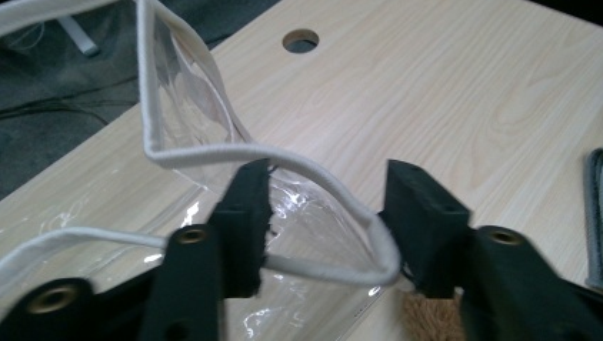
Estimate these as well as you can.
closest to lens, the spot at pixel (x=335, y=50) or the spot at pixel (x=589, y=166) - The spot at pixel (x=589, y=166).
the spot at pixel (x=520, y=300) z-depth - 5 centimeters.
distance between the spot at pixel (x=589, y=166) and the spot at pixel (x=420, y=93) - 18 centimeters.
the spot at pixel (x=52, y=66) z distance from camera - 141 centimeters.
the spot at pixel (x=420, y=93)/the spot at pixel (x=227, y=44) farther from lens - The spot at pixel (x=227, y=44).
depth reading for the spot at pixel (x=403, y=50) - 39 centimeters.
